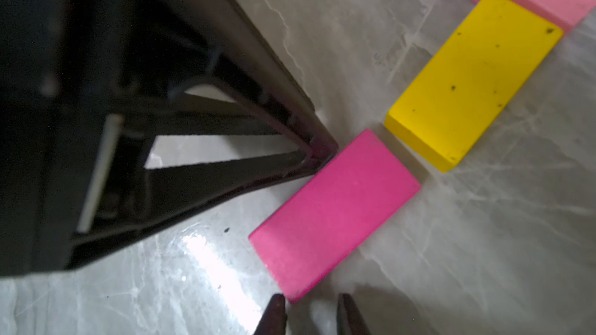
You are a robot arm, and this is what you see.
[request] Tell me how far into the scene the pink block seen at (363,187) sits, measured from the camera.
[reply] 92 mm
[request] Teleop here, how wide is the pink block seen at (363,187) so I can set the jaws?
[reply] 27 mm
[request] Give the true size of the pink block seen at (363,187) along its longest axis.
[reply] 59 mm
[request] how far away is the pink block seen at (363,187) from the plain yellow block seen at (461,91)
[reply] 48 mm
